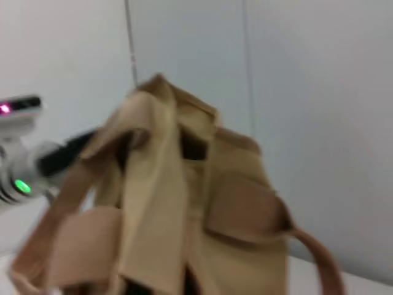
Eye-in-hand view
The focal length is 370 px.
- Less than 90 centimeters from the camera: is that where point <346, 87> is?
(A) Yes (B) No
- (A)
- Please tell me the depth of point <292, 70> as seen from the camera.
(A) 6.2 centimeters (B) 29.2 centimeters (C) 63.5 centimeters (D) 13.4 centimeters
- (C)
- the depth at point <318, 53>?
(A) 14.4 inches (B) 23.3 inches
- (B)
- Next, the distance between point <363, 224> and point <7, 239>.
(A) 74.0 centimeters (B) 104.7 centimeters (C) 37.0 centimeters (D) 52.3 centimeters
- (A)
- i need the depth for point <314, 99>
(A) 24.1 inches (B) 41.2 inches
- (A)
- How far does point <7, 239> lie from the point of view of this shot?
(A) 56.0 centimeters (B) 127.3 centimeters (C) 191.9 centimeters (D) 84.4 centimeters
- (D)
